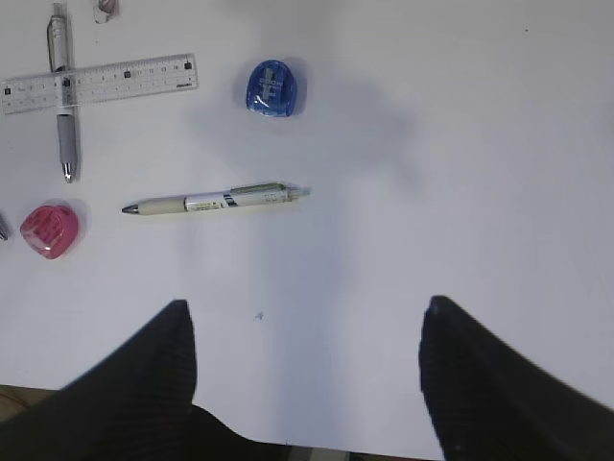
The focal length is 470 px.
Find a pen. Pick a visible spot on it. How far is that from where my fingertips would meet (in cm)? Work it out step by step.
Where the fingertips would meet: pixel (304, 311), depth ≈ 12.1 cm
Pen: pixel (273, 192), depth ≈ 36.2 cm
Forward = object depth - fingertip depth = 36.2 - 12.1 = 24.1 cm
Right of the fingertips ≈ -2.6 cm
Down from the fingertips ≈ -4.1 cm
Straight-line distance = sqrt(forward^2 + right^2 + down^2) = sqrt(24.1^2 + (-2.6)^2 + (-4.1)^2) = 24.6 cm
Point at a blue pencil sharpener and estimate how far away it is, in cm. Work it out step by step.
Location: (271, 86)
Opposite edges: (267, 115), (278, 61)
Size in pixels = sqrt((278 - 267)^2 + (115 - 61)^2) = 55 px
Physical size ≈ 4.1 cm
Depth = focal length * physical size / size in pixels = 470 * 4.1 / 55 = 35.0 cm
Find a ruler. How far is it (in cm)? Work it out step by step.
Location: (122, 81)
Opposite edges: (96, 67), (101, 101)
Size in pixels = sqrt((101 - 96)^2 + (101 - 67)^2) = 34 px
Physical size ≈ 2.8 cm
Depth = focal length * physical size / size in pixels = 470 * 2.8 / 34 = 38.7 cm
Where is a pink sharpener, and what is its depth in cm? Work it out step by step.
Location: (50, 230)
Opposite edges: (34, 210), (70, 246)
Size in pixels = sqrt((70 - 34)^2 + (246 - 210)^2) = 51 px
Physical size ≈ 4.0 cm
Depth = focal length * physical size / size in pixels = 470 * 4.0 / 51 = 36.9 cm
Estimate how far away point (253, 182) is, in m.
0.374
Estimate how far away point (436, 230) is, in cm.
35.3
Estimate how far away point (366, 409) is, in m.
0.358
